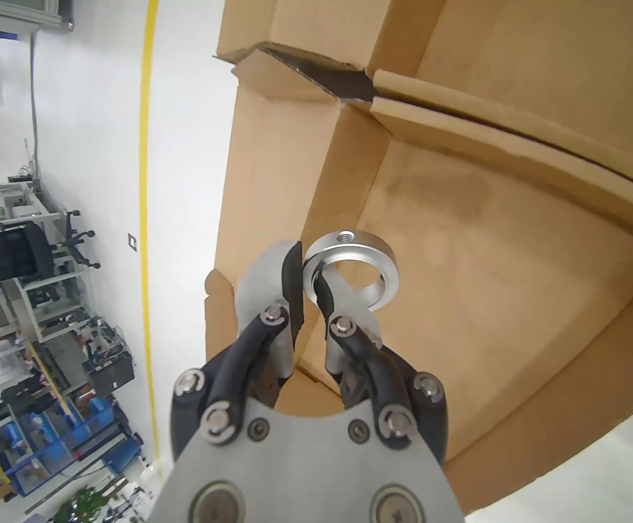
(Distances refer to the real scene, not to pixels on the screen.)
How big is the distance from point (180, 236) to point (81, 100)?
4.758 feet

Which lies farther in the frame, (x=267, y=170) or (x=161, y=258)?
(x=161, y=258)

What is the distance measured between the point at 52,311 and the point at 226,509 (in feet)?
14.54

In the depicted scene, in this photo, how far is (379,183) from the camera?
0.20m

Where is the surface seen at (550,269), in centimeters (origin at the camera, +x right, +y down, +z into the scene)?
(17.2, 0.3, 15.7)

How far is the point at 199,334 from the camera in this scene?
70.87 inches

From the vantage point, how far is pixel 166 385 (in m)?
2.44

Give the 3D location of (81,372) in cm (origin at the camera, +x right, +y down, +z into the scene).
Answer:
(-276.9, 131.3, 269.7)

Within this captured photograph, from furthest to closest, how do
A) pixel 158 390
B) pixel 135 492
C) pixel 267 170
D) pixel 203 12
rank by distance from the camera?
pixel 135 492
pixel 158 390
pixel 203 12
pixel 267 170

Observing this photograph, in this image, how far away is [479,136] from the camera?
0.11 meters

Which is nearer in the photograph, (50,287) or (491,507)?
(491,507)

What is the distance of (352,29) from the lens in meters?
0.13

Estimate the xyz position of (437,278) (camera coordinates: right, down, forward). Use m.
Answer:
(0.110, 0.012, 0.200)

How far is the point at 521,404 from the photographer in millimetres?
191

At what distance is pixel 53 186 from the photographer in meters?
2.44

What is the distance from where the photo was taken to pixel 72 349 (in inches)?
113.09

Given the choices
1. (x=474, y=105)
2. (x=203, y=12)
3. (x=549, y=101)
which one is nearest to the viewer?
(x=474, y=105)

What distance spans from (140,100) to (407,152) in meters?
1.85

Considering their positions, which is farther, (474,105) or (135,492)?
(135,492)

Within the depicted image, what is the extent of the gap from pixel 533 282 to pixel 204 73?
1478 millimetres

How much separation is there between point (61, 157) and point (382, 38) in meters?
3.32

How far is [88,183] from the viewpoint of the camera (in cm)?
198.6

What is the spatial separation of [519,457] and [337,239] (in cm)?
22.7
